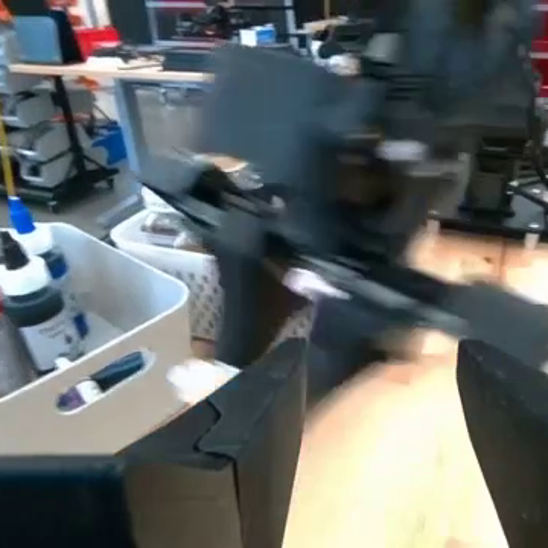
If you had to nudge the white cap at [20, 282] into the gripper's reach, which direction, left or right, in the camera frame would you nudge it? right
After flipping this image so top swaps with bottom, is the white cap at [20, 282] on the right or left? left
